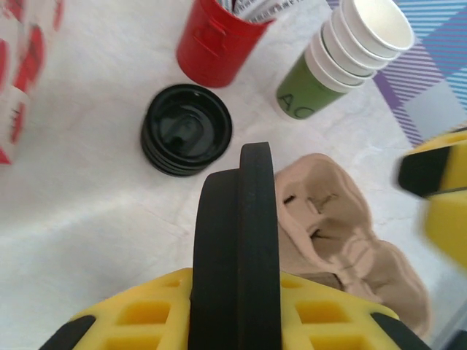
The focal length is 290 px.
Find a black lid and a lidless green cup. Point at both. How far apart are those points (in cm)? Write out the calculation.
Black lid: at (187, 125), depth ≈ 30.5 cm
Lidless green cup: at (310, 87), depth ≈ 36.0 cm
Gap in the image plane ≈ 15.8 cm
Depth gap = 36.0 − 30.5 = 5.5 cm
Straight-line distance = √(gap in the image plane² + depth gap²) = √(15.8² + 5.5²) = 16.7 cm
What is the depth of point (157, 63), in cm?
37.2
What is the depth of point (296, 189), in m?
0.30
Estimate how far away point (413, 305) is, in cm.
29.3
